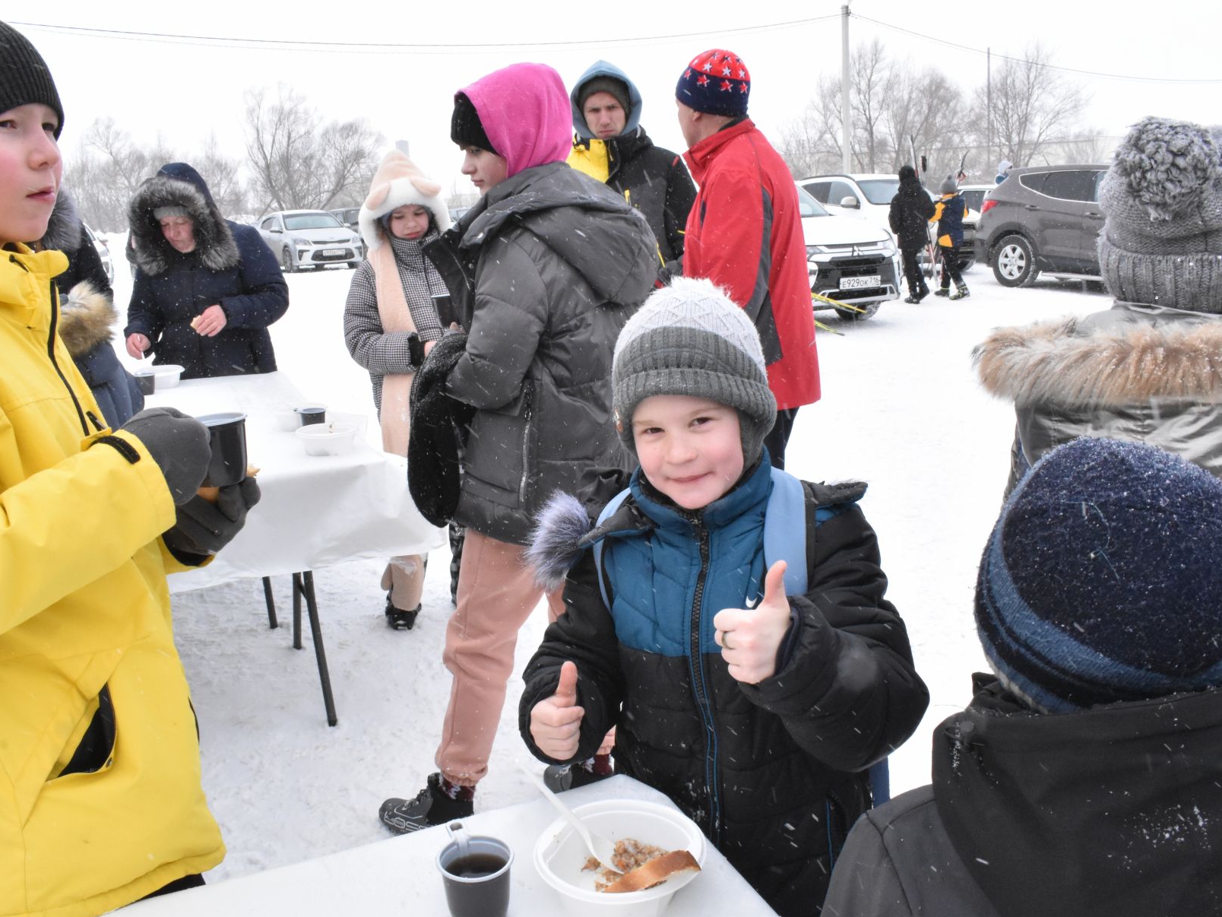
| the gray knit hat with pompom seen at (1190, 217) depth | 1.239 meters |
